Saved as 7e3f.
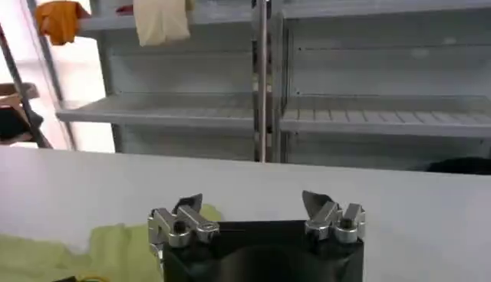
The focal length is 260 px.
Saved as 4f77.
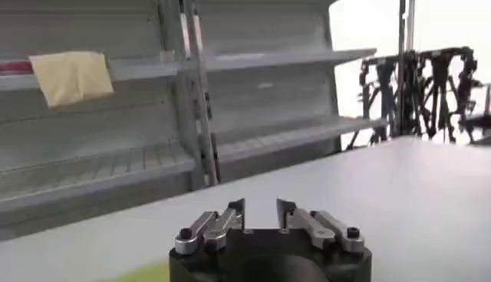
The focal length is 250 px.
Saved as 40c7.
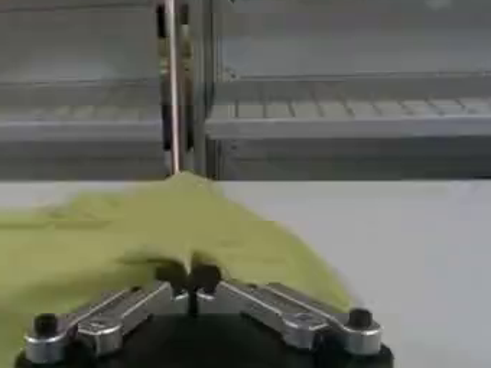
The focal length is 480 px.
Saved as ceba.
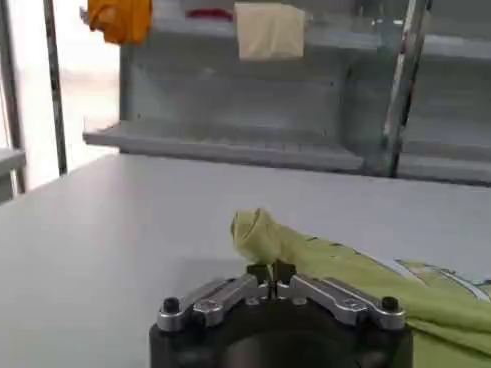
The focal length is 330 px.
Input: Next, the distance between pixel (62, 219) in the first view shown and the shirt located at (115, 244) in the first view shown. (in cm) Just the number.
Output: 10.6
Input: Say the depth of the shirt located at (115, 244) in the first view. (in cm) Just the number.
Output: 28.1
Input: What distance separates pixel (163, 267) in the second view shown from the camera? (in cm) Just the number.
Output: 30.2
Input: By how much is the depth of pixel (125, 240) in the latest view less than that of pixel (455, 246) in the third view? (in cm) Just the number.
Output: 11.5
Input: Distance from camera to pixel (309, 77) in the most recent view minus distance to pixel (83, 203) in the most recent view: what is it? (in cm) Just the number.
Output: 96.7
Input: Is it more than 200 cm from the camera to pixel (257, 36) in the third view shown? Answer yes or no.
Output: no
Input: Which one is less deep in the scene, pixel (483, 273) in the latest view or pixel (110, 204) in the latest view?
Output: pixel (483, 273) in the latest view
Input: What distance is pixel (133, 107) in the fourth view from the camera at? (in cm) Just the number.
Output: 139.2
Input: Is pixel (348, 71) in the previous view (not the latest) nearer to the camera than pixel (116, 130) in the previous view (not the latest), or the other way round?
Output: pixel (116, 130) in the previous view (not the latest)
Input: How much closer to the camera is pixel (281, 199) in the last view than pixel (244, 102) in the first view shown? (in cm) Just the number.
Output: 72.9
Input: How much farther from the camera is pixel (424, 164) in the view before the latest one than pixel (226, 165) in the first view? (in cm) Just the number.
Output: 92.7
